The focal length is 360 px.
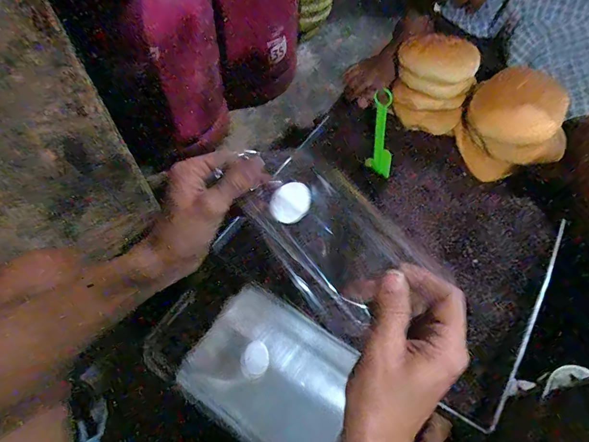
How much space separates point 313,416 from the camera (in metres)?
0.44

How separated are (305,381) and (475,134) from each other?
497mm

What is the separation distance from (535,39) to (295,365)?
0.68 metres

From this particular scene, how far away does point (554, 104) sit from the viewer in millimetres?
566

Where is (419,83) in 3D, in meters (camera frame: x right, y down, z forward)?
(0.217, -0.240, 0.627)

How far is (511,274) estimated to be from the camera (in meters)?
0.57

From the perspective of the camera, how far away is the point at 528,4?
0.62 m

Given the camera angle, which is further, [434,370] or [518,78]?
[518,78]

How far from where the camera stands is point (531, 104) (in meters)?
0.58

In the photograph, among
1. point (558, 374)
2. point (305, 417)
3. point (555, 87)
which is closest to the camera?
point (305, 417)

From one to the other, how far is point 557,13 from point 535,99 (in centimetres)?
16.8

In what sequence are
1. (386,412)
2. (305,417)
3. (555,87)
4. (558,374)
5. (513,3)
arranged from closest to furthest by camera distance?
1. (386,412)
2. (305,417)
3. (558,374)
4. (555,87)
5. (513,3)

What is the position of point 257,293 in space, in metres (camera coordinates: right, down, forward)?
(-0.053, 0.104, 0.517)

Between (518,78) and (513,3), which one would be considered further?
(513,3)

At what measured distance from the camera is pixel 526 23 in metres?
0.63

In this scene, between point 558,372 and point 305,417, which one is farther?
point 558,372

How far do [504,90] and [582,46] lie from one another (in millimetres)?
149

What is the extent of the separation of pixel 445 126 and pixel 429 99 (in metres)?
0.06

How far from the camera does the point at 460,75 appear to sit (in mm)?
618

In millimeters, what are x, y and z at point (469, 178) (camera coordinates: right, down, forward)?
(310, -75, 639)

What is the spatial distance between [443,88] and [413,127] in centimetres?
7.9

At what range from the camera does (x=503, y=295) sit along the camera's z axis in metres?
0.55

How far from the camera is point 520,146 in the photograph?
1.970 feet
